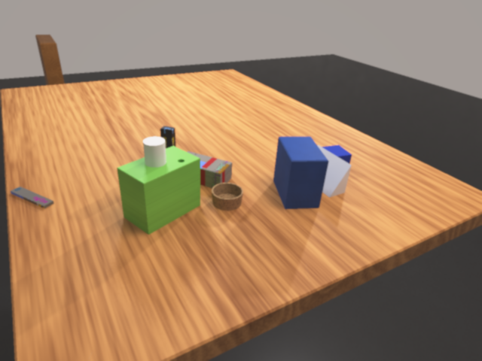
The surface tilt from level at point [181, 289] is 0 degrees.
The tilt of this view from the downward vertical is 59 degrees.
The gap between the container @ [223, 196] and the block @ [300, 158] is 55 mm.
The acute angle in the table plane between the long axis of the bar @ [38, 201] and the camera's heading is 64 degrees.
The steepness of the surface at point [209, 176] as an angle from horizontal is 90 degrees.
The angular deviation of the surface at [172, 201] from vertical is 0 degrees.
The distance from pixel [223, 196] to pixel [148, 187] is 129 mm.
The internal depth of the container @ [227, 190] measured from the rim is 17 mm.
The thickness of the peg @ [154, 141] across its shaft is 25 mm.
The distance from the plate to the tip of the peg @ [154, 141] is 28 mm.
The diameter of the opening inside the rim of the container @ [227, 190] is 38 mm.
